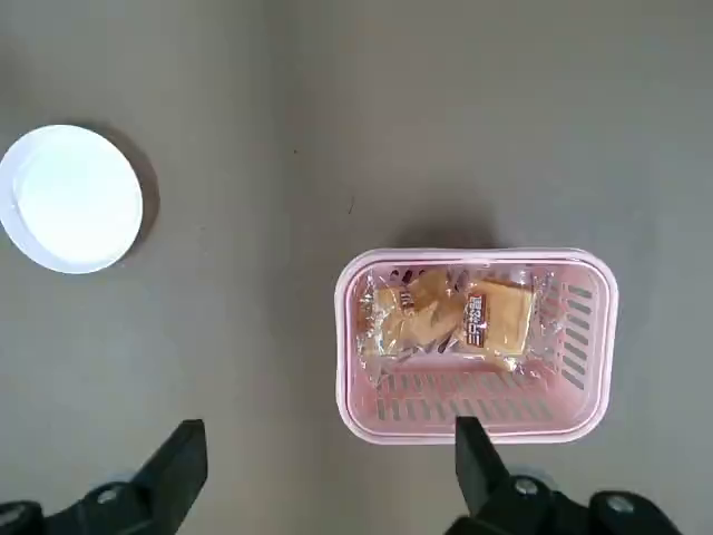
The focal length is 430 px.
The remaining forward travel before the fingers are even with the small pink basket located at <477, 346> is 31 centimeters.
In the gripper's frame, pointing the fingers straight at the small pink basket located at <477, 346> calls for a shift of 14 centimeters to the right and 6 centimeters down.
